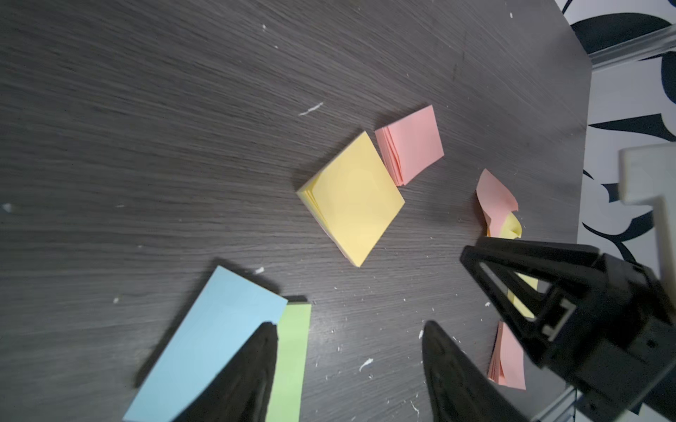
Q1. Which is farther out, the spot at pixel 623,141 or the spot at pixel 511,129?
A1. spot at pixel 623,141

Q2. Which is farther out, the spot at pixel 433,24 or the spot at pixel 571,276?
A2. spot at pixel 433,24

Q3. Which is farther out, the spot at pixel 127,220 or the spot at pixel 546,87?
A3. spot at pixel 546,87

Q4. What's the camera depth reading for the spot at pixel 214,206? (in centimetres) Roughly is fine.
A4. 14

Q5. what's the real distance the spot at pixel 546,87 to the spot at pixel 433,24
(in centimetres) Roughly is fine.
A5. 31

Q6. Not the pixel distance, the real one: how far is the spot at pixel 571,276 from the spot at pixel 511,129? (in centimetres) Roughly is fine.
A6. 28

